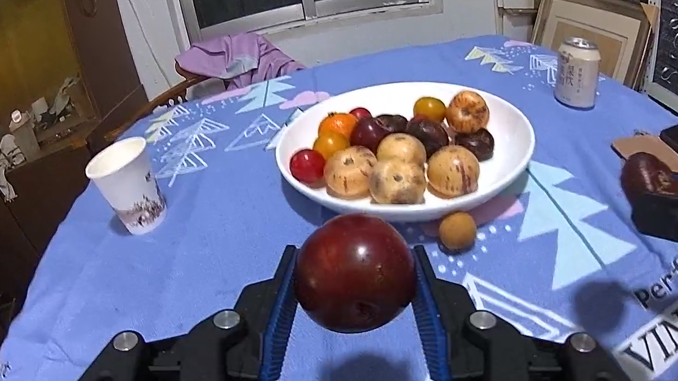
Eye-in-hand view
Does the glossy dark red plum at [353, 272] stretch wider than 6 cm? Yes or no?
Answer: no
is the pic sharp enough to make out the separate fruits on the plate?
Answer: Yes, it's a bit soft but the individual fruits are easy to tell apart.
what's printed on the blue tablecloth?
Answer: pale tree shapes, white line drawings and some lettering
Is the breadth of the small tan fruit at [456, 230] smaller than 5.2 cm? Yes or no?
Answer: yes
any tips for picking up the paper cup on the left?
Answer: Grip it lightly around the side and keep it upright, since it could crush easily and may have something in it.
